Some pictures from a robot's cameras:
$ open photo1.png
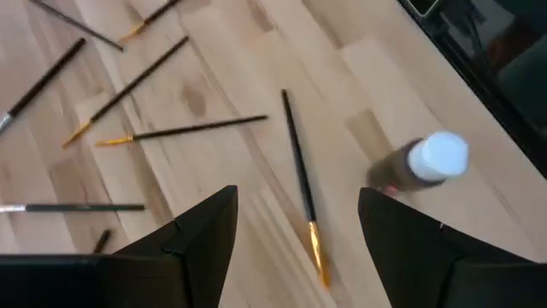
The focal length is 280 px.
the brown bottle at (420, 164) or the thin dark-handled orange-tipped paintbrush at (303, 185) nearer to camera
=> the brown bottle
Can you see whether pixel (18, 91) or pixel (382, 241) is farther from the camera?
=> pixel (18, 91)
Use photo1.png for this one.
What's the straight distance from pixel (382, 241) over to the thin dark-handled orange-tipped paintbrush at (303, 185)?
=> 16.2 centimetres
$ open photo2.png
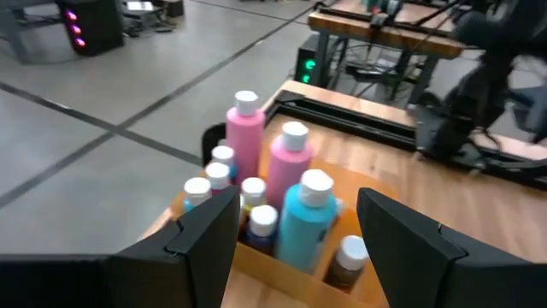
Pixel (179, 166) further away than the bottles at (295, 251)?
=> yes
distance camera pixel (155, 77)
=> 250.0 centimetres
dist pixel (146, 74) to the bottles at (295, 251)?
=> 270.0 centimetres
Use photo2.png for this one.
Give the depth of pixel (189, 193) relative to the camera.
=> 29.9 centimetres
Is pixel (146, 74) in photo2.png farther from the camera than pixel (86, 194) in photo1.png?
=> yes
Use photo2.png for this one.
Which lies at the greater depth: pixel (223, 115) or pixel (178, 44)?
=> pixel (178, 44)
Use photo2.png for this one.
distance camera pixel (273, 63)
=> 302.4 centimetres
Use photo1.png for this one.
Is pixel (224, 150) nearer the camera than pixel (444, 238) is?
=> no
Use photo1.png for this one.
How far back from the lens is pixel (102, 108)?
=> 27.2 centimetres
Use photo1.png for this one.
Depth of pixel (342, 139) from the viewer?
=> 26.3 centimetres
